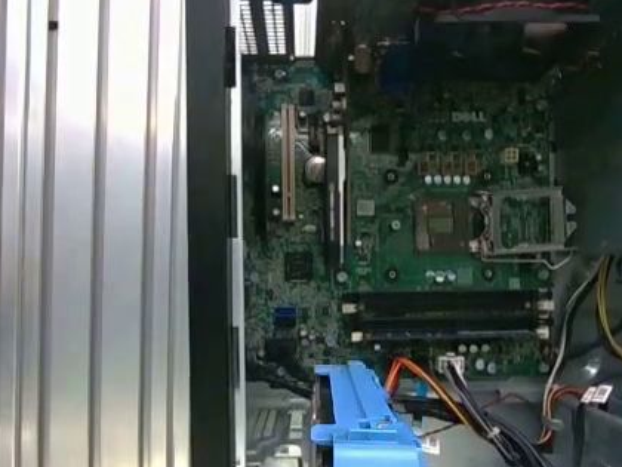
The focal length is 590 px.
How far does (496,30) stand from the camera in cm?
34.4

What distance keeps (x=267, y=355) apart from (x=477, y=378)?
0.534 ft

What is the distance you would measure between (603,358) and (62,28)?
502 millimetres

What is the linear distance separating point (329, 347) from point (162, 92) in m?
0.24

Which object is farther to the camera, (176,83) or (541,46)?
(176,83)

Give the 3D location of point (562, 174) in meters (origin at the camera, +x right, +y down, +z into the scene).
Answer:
(0.193, -0.045, 0.453)

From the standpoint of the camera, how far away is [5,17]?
486mm

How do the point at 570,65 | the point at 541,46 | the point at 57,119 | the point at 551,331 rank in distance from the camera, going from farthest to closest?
the point at 57,119, the point at 551,331, the point at 570,65, the point at 541,46

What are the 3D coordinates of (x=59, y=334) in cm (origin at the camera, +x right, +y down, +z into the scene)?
(-19.8, 8.0, 46.1)

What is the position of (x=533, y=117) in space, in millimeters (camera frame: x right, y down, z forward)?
(173, -89, 461)

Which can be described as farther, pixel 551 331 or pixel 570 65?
pixel 551 331

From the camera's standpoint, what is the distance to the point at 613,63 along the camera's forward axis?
0.38 meters

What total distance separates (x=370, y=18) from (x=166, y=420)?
0.33 metres

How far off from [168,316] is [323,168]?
0.17 metres

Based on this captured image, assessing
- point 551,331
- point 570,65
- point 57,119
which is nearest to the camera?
point 570,65

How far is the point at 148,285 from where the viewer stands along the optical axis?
0.47 metres

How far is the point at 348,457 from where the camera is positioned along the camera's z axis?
12.2 cm

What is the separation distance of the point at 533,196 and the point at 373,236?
4.82 inches

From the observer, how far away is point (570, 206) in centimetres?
42.6

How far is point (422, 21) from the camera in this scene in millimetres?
342

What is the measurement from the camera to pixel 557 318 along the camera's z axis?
452 mm

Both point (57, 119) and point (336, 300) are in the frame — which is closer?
point (336, 300)

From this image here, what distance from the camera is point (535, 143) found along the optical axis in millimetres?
459
